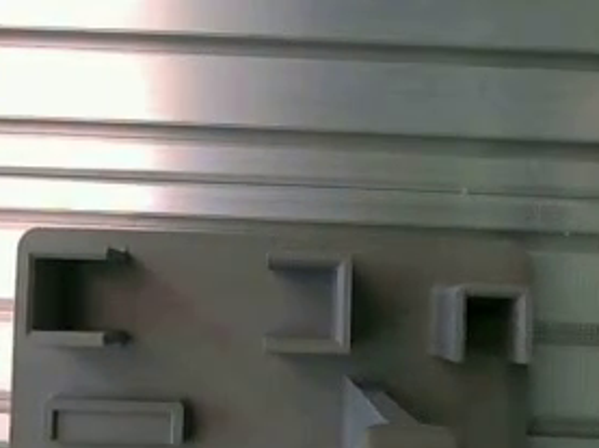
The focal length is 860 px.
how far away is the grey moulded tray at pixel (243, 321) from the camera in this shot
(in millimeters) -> approximately 363 millimeters
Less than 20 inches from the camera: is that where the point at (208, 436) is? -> yes
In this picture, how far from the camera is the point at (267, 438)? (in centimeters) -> approximately 35.9 centimeters
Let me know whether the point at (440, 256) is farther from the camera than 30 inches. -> no
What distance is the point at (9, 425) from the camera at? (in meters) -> approximately 0.364 meters
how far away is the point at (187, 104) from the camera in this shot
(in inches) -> approximately 14.9 inches
